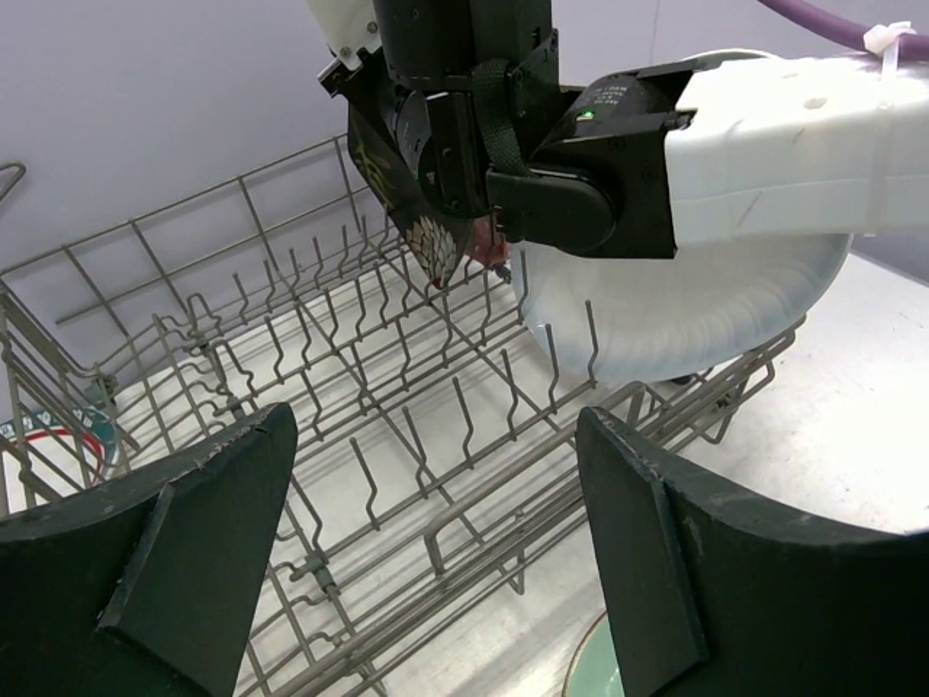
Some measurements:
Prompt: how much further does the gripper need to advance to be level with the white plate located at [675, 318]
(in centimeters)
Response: 20.3cm

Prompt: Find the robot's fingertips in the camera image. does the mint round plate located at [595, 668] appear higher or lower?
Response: Lower

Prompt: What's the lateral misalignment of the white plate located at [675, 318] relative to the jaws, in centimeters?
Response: Right: 16.7cm

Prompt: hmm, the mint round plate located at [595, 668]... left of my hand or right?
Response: Right

